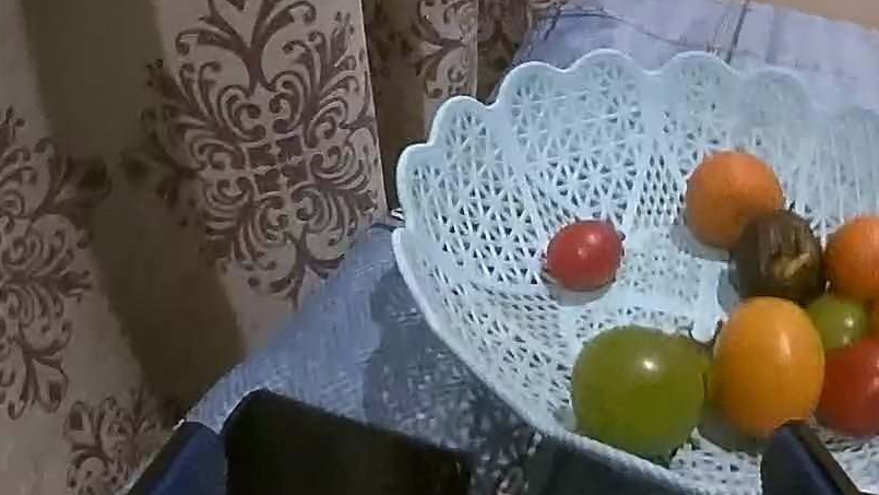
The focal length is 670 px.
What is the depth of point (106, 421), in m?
0.28
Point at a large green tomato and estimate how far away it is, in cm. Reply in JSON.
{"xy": [637, 389], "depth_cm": 15.4}
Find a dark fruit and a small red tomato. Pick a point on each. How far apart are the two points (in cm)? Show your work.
Dark fruit: pixel (779, 255), depth: about 21.7 cm
Small red tomato: pixel (582, 255), depth: about 23.4 cm
Offset in the image plane: about 6.7 cm
Depth offset = 23.4 - 21.7 = 1.7 cm
Straight-line distance = sqrt(offset in the image plane^2 + depth offset^2) = sqrt(6.7^2 + 1.7^2) = 6.9 cm
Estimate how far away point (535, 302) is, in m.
0.23
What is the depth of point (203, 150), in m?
0.24
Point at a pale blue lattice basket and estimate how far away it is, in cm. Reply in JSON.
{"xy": [495, 138], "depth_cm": 25.5}
